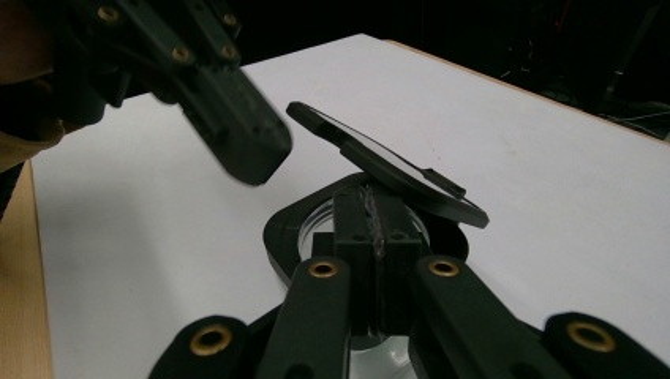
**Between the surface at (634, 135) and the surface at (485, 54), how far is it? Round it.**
124 cm

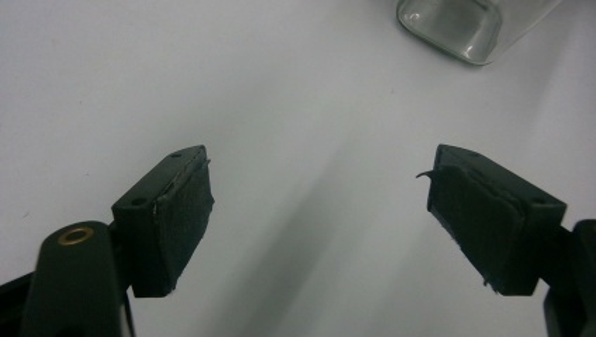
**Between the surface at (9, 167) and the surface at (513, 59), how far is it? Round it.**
30 cm

